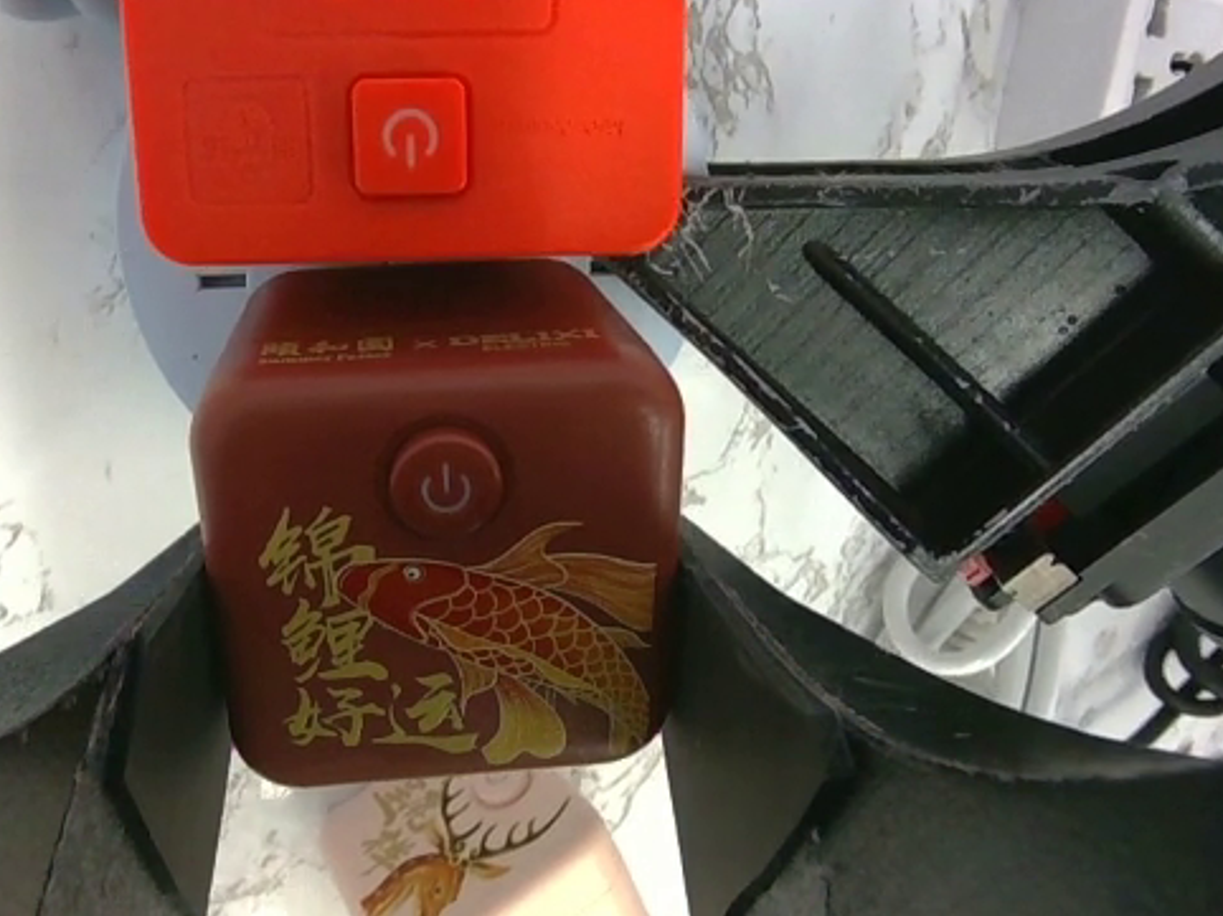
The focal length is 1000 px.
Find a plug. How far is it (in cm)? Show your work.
Location: (475, 909)
Edge pixels: (346, 906), (640, 895)
Apparent size = sqrt((640 - 346)^2 + (906 - 895)^2) = 294 px
Physical size: about 6.4 cm
Depth = focal length * physical size / apparent size = 1000 * 6.4 / 294 = 21.8 cm
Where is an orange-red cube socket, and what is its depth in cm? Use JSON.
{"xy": [402, 34], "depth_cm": 10.1}
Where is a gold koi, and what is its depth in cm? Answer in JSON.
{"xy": [513, 622], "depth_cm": 11.4}
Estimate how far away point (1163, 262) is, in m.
0.148
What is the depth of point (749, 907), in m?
0.096
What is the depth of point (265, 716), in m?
0.116
